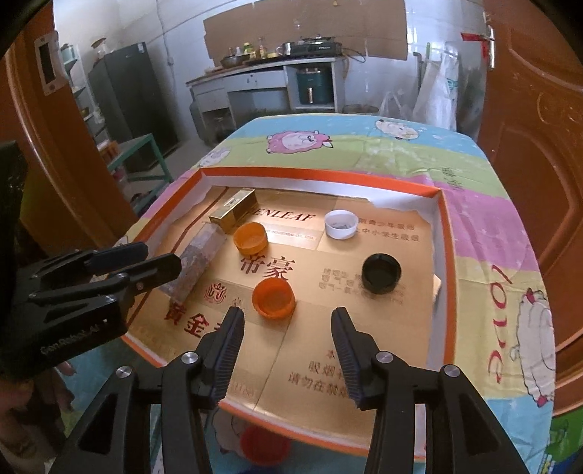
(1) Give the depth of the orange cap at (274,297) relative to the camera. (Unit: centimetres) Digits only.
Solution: 16.9
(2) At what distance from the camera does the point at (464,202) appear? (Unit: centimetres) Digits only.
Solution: 22.9
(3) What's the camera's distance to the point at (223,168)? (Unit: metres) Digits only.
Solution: 0.286
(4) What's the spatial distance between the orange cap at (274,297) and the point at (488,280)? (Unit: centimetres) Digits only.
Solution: 19.7
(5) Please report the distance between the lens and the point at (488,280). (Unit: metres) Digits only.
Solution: 0.155
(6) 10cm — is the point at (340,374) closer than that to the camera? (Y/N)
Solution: N
